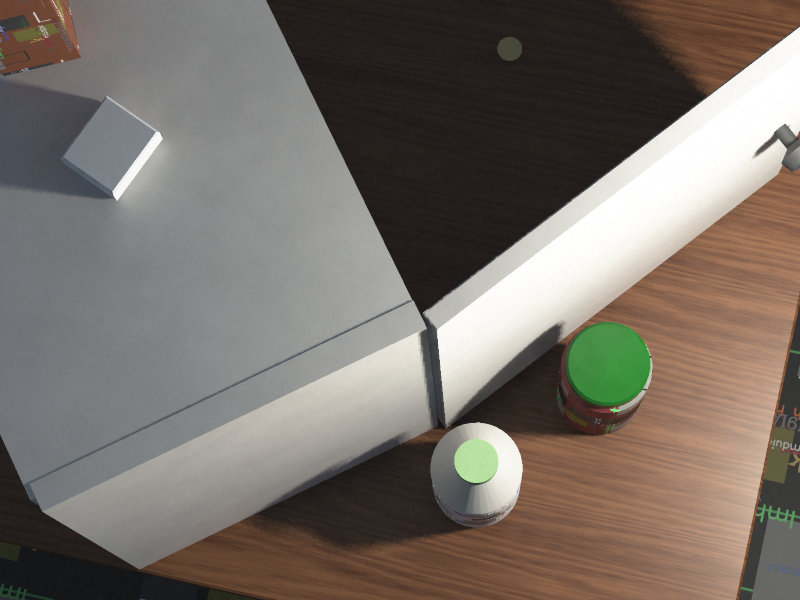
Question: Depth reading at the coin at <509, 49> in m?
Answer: 2.1

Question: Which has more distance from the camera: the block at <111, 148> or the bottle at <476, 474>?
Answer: bottle

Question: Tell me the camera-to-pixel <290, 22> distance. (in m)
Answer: 2.1

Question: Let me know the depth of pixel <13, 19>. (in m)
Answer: 1.5

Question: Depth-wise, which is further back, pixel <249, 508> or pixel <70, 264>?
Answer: pixel <249, 508>

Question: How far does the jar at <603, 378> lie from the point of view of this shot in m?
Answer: 1.9

